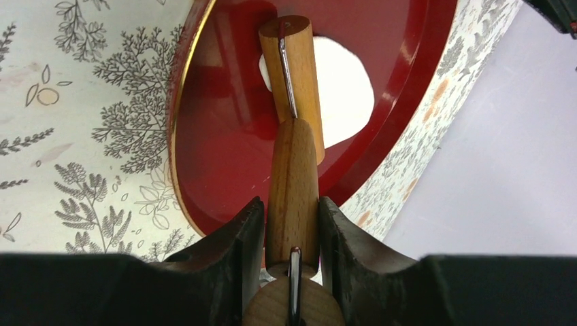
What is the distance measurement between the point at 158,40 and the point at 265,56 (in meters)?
0.055

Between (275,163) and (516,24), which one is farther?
(516,24)

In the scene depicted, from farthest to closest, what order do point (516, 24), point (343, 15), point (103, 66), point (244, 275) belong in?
point (516, 24), point (343, 15), point (103, 66), point (244, 275)

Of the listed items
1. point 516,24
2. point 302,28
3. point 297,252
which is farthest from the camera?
point 516,24

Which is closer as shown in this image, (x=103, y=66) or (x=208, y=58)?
(x=103, y=66)

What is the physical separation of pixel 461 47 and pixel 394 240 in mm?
556

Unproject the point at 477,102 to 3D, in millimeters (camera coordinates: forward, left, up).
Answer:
(592, -378, 131)

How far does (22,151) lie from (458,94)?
61.1cm

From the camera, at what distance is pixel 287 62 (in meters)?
0.159

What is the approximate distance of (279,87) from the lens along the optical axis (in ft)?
0.559

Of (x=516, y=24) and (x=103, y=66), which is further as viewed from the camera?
(x=516, y=24)

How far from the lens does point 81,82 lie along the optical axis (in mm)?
128

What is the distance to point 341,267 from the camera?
0.204 ft

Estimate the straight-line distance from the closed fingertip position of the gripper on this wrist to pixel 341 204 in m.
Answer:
0.220

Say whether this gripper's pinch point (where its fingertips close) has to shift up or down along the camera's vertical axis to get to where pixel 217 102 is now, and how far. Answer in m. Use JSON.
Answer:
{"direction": "up", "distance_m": 0.057}

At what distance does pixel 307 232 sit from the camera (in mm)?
119

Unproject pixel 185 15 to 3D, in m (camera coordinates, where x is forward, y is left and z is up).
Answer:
(0.142, 0.052, 0.073)

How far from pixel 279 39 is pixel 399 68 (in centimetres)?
20.8

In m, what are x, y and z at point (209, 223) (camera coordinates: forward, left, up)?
(0.220, 0.061, -0.043)

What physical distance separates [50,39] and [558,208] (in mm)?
733

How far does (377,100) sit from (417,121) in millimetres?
180

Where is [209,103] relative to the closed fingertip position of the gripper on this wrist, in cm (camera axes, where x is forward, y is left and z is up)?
(2.6, 4.8, 5.6)

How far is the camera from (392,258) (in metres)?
0.072

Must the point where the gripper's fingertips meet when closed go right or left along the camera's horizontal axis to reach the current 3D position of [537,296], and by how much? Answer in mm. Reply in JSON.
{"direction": "right", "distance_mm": 27}

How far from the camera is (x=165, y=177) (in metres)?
0.189

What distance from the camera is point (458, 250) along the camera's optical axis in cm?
69.2

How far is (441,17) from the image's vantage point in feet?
0.914
